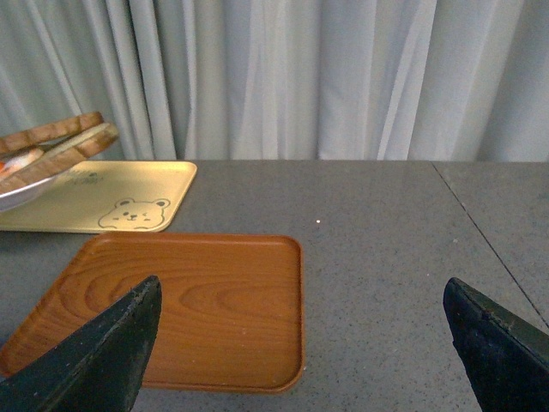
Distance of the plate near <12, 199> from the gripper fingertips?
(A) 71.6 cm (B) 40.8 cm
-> B
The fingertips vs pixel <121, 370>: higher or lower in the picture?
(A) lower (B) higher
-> B
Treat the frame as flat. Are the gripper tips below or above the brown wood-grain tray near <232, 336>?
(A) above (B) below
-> A
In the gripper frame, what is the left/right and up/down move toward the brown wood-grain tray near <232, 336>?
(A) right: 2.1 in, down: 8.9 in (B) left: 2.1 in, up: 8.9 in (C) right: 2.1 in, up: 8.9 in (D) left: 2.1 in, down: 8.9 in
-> D
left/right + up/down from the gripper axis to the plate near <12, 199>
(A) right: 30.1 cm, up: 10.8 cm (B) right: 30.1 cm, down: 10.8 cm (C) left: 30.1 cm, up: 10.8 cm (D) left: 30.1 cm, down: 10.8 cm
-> D
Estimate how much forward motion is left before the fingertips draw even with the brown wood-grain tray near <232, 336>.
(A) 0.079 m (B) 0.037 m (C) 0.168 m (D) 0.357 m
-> C
